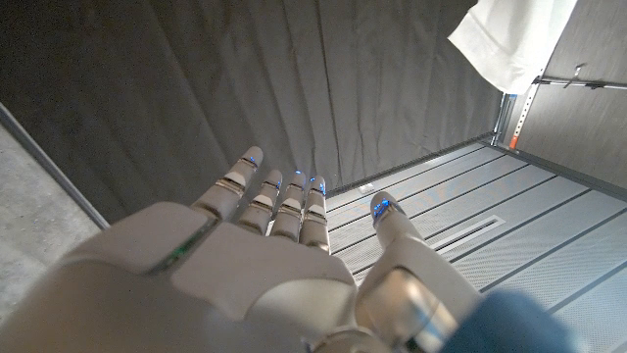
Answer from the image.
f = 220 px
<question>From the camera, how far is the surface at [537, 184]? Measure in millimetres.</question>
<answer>1863 mm</answer>
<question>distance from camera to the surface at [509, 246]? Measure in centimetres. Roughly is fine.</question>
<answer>150 cm</answer>
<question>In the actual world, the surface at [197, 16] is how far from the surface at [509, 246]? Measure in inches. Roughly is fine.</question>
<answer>80 in</answer>
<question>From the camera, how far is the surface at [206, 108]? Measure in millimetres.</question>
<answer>601 mm</answer>
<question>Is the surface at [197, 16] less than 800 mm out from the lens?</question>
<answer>yes</answer>
